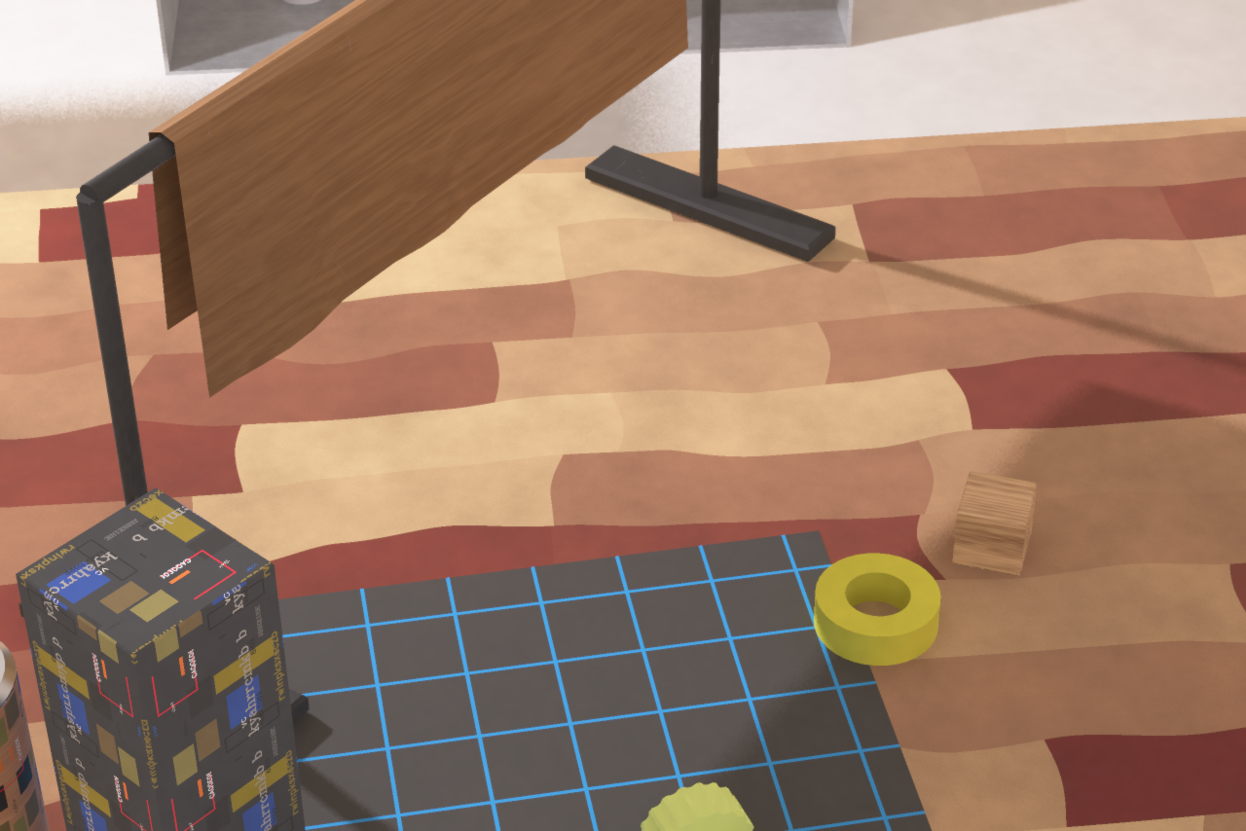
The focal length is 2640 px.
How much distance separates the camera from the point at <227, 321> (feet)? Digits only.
4.0

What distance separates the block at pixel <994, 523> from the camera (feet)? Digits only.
4.3

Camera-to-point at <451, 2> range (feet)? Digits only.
4.2

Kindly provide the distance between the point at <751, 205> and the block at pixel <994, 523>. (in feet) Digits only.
1.1

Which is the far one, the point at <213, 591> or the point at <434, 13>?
point at <434, 13>

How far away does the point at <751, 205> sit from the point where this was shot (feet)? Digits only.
5.1

